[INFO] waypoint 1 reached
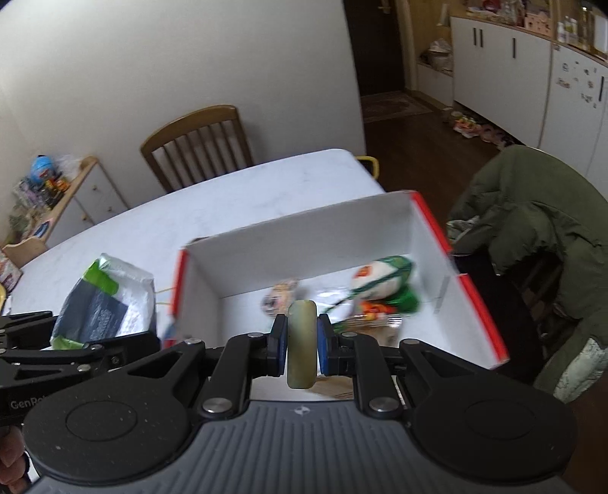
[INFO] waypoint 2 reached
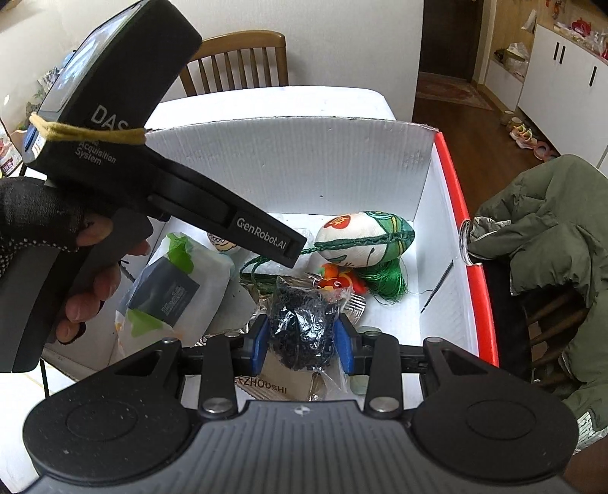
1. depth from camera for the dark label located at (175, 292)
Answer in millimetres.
196
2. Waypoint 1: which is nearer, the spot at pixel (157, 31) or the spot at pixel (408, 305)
spot at pixel (408, 305)
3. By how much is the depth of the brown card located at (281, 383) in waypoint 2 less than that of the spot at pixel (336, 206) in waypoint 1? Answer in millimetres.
127
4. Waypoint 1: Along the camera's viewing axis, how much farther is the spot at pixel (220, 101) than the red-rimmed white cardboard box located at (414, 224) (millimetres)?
745
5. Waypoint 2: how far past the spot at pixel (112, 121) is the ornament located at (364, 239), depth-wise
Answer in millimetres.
115
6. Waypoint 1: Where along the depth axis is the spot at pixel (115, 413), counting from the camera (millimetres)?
44
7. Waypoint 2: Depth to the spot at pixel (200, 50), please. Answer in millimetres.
842
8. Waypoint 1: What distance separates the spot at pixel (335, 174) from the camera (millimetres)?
529
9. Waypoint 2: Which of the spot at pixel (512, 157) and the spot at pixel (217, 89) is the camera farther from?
spot at pixel (512, 157)
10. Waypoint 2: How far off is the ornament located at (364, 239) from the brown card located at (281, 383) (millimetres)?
112
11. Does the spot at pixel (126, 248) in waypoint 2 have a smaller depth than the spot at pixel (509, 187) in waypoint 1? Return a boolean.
true
